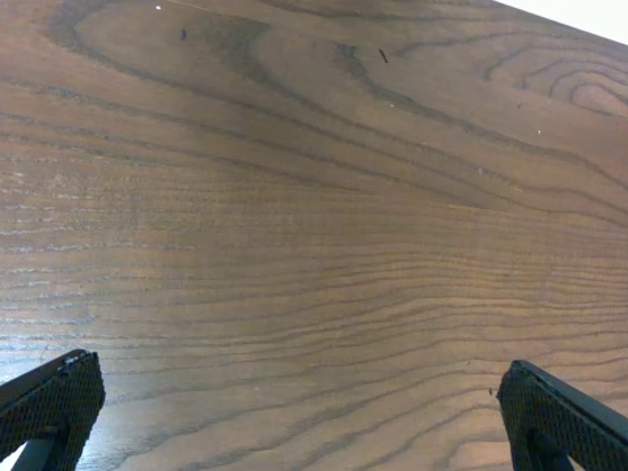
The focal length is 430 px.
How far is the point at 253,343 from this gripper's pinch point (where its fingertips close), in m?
0.175

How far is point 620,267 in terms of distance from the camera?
0.381 m

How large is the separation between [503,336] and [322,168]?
0.193m

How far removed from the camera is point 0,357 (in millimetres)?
214

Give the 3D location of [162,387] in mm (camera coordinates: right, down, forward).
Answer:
(-88, 89, 244)

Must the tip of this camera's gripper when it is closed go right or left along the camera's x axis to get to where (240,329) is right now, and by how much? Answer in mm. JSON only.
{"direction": "left", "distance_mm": 42}

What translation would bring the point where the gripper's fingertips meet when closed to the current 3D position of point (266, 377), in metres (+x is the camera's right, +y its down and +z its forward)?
(-0.026, 0.055, 0.171)

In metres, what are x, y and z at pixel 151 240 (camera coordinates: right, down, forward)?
(-0.095, 0.003, 0.242)

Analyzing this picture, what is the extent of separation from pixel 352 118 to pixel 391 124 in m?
0.031

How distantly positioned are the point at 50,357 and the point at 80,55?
16.8cm

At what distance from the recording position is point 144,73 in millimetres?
242

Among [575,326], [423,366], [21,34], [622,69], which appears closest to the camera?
[21,34]

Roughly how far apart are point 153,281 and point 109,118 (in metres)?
0.096

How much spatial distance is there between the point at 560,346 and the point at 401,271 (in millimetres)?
163

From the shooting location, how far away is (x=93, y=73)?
0.232 meters

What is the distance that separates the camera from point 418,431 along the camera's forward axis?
0.998ft

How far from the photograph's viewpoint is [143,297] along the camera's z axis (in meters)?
0.240

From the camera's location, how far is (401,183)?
0.993ft

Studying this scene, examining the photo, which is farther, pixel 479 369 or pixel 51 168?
pixel 479 369

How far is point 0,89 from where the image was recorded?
8.50 inches

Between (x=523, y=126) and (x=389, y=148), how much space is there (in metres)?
0.126

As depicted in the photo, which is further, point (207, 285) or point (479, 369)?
point (479, 369)

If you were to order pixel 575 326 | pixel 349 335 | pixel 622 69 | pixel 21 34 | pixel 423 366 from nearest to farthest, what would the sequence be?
pixel 21 34, pixel 349 335, pixel 423 366, pixel 575 326, pixel 622 69

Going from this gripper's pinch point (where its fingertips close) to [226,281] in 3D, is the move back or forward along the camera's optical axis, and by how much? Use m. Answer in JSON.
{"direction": "forward", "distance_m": 0.163}

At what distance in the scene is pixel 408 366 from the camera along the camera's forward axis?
0.302 metres

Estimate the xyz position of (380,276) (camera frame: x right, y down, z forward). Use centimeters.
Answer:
(4.5, 2.8, 29.5)

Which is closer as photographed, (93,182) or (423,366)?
(93,182)
